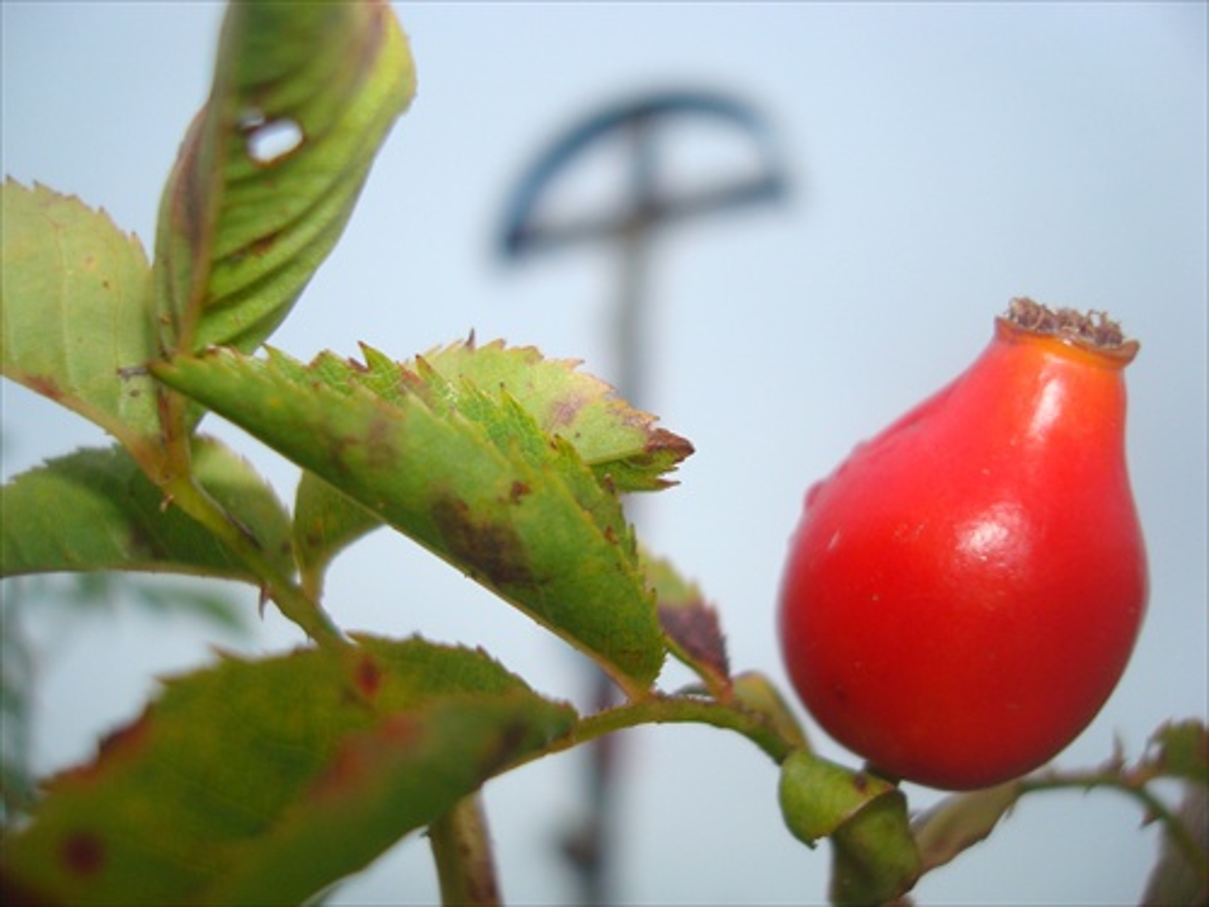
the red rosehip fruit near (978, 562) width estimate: 1.5 cm
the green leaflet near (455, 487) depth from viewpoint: 7.5 cm
